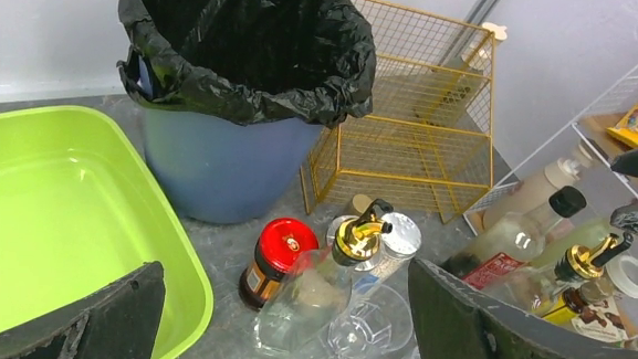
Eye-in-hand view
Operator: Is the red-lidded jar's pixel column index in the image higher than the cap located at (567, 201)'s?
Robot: no
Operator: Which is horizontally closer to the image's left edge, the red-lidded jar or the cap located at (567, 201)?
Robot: the red-lidded jar
